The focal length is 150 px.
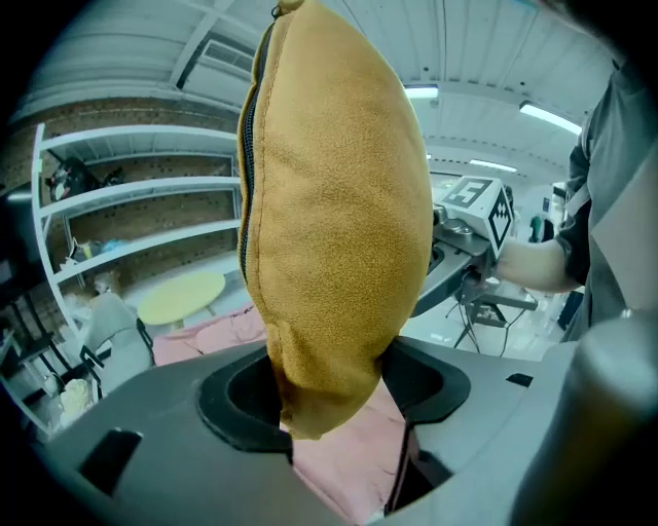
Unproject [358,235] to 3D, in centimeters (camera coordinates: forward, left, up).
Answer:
(5.1, -0.8, 0.8)

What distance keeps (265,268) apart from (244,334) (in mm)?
489

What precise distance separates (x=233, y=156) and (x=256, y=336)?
86.48 inches

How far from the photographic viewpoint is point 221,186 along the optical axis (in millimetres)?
1536

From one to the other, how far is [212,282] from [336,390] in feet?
3.76

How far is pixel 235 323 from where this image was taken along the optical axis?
42.0 centimetres

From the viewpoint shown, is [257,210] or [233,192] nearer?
[257,210]

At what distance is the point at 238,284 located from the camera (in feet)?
6.07

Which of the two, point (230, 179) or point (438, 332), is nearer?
point (230, 179)

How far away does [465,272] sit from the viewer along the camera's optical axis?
14.2 centimetres

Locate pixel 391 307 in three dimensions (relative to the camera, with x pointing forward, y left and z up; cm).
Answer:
(6.0, -2.4, -1.9)

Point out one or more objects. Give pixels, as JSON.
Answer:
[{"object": "dark zip", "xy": [250, 154]}]

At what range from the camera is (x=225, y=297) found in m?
1.60

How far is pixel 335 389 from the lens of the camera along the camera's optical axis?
0.06 m

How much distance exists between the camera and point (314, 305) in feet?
0.18

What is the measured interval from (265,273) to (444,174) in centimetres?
581.1

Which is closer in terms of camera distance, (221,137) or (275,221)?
(275,221)

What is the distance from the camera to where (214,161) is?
4.645 feet
